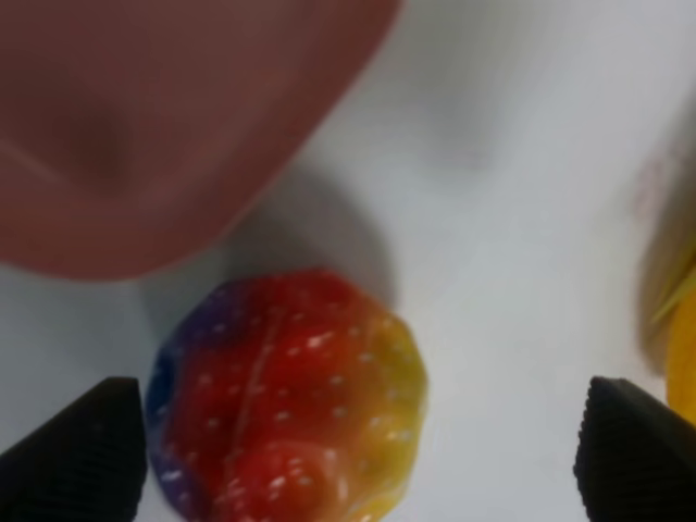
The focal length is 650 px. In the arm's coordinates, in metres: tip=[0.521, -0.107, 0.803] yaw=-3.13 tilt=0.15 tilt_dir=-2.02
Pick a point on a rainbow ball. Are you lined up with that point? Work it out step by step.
Rainbow ball: at (285, 397)
Spot straight below the gripper: (364, 401)
Gap right in the image: about -0.016 m
Gap up in the image: about 0.003 m
Image right, in the arm's axes = (cos(yaw), sin(yaw)) = (cos(-3.13), sin(-3.13)) = (-1.000, -0.012)
Image up, in the arm's axes = (-sin(yaw), cos(yaw)) = (0.012, -1.000)
Move = gap right * image right + gap up * image up = -0.016 * (-1.000, -0.012) + 0.003 * (0.012, -1.000) = (0.016, -0.003) m
Target = tip + move = (0.521, -0.107) + (0.016, -0.003) = (0.537, -0.110) m
Distance to move = sqrt(0.016^2 + (-0.003)^2) = 0.016 m
Lined up (within 0.02 m)? 0.016 < 0.02, so yes
